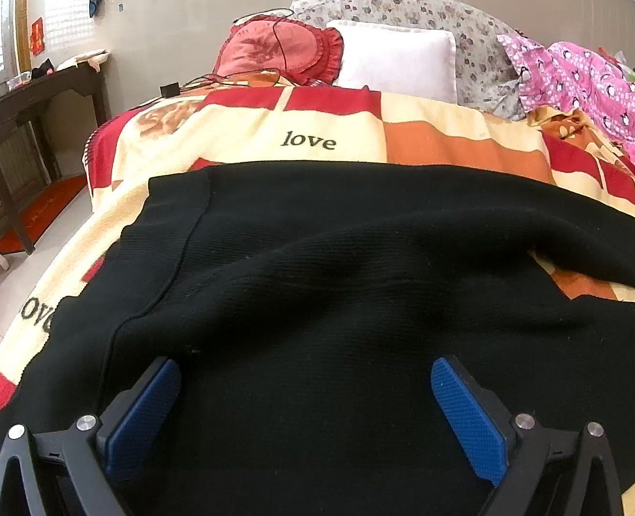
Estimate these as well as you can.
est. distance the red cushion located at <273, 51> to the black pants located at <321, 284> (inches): 35.2
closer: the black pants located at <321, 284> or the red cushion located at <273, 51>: black pants
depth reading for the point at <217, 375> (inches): 4.1
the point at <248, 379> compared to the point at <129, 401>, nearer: point at <129, 401>
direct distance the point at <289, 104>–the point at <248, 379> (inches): 12.2
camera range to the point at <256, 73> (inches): 28.3
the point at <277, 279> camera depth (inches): 4.5
